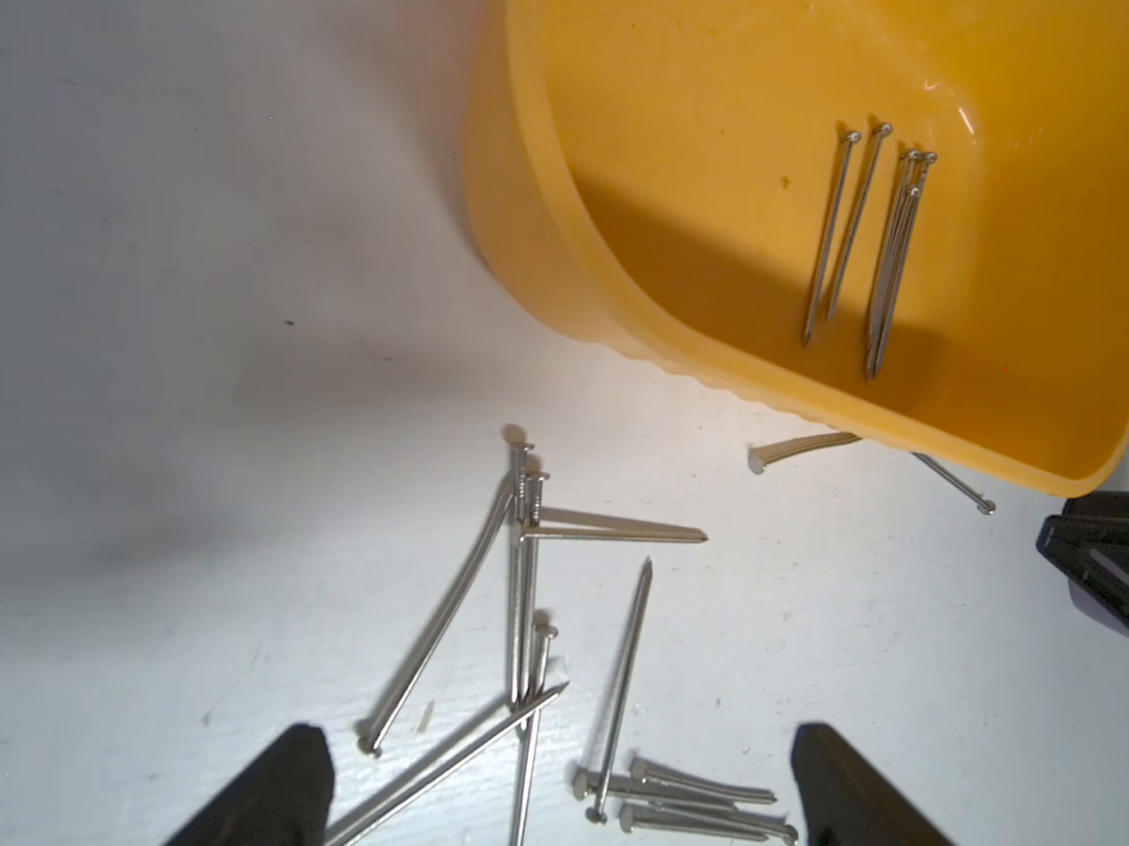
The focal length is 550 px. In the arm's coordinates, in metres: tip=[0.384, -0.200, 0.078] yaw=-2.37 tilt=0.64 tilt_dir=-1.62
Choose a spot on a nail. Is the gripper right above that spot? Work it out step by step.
Nail: at (647, 573)
Going straight down, the gripper lands at: (454, 623)
Error right in the picture ≈ 0.064 m
Error up in the picture ≈ 0.004 m
Picture right, in the arm's axes = (cos(yaw), sin(yaw)) = (cos(-2.37), sin(-2.37)) = (-0.717, -0.697)
Picture up, in the arm's axes = (-sin(yaw), cos(yaw)) = (0.697, -0.717)
Move = error right · picture right + error up · picture up = 0.064 · (-0.717, -0.697) + 0.004 · (0.697, -0.717) = (-0.043, -0.047) m
Target = tip + move = (0.384, -0.200) + (-0.043, -0.047) = (0.341, -0.247) m
Length of the move = √((-0.043)² + (-0.047)²) = 0.064 m
Lined up (within 0.02 m)? 0.064 ≥ 0.02, so no
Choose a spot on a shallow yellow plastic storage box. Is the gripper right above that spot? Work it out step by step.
Shallow yellow plastic storage box: at (674, 78)
Going straight down, the gripper lands at: (454, 623)
Error right in the picture ≈ 0.069 m
Error up in the picture ≈ 0.149 m
Picture right, in the arm's axes = (cos(yaw), sin(yaw)) = (cos(-2.37), sin(-2.37)) = (-0.717, -0.697)
Picture up, in the arm's axes = (-sin(yaw), cos(yaw)) = (0.697, -0.717)
Move = error right · picture right + error up · picture up = 0.069 · (-0.717, -0.697) + 0.149 · (0.697, -0.717) = (0.054, -0.155) m
Target = tip + move = (0.384, -0.200) + (0.054, -0.155) = (0.438, -0.355) m
Length of the move = √(0.054² + (-0.155)²) = 0.164 m
Lined up (within 0.02 m)? 0.164 ≥ 0.02, so no
